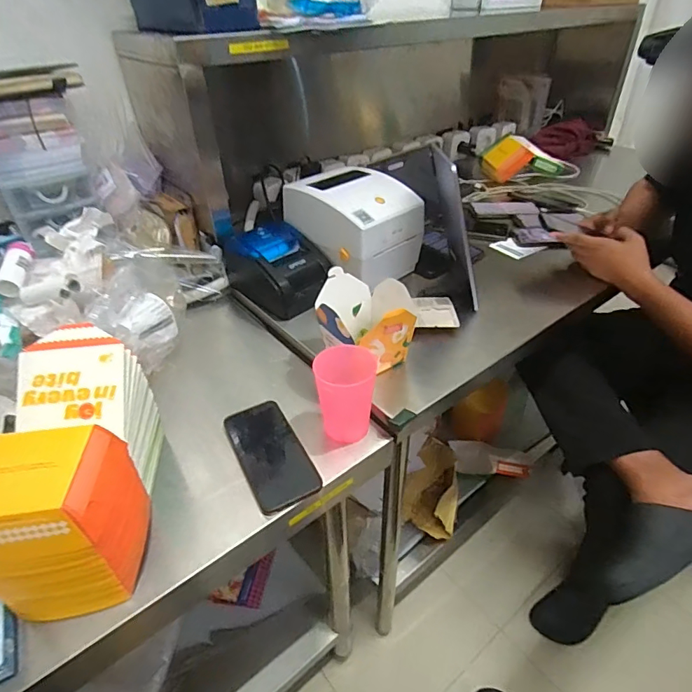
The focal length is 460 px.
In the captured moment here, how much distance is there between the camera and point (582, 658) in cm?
111.4

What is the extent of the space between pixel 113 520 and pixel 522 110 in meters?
1.68

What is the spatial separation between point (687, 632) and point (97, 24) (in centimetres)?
183.7

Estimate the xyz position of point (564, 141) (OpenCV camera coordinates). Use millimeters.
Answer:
(727, -678, 1519)

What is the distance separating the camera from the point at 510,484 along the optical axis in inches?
51.13

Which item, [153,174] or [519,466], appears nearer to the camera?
[153,174]

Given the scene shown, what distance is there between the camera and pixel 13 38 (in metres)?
0.80

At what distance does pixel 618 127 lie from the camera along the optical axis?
61.48 inches

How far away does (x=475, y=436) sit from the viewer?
48.30 inches

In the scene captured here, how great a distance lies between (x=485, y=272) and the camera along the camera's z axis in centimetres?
98.3

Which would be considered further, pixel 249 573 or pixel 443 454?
pixel 443 454

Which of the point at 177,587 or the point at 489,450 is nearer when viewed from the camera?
the point at 177,587

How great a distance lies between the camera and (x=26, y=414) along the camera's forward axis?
47.9cm

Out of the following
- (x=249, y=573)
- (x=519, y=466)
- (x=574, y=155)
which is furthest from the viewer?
(x=574, y=155)

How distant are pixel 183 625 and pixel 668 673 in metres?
1.12

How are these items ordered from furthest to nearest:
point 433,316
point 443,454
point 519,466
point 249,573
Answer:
point 519,466 > point 443,454 > point 249,573 > point 433,316

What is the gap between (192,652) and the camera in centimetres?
94.3

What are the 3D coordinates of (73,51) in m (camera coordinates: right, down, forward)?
(-0.511, -0.552, 0.857)

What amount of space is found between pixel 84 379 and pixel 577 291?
85.4cm

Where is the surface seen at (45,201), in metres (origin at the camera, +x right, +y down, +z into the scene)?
(-0.510, -0.246, 0.776)

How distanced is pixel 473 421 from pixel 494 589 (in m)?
0.44

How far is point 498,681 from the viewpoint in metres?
1.02

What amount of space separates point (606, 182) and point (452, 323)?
127.2cm
